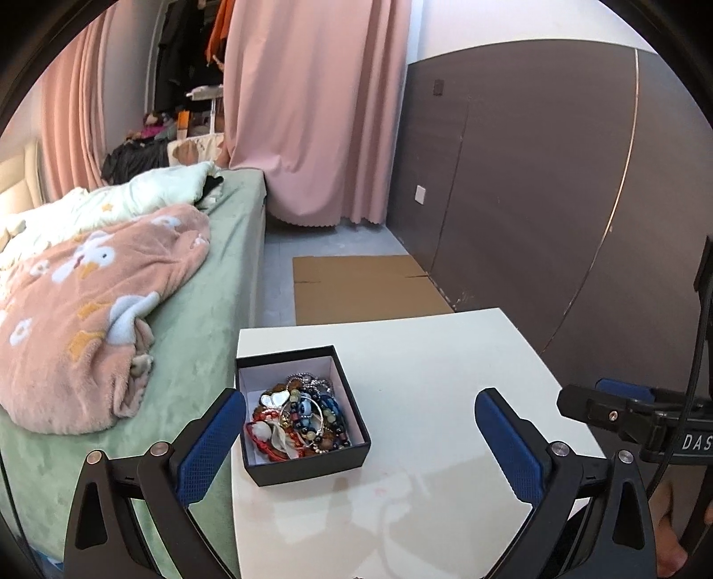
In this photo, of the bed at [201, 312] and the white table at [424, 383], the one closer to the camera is the white table.
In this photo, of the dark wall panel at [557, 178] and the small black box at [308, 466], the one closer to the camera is the small black box.
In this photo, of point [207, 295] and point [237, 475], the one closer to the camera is point [237, 475].
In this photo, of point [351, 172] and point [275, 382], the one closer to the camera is point [275, 382].
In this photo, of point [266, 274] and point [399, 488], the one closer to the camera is point [399, 488].
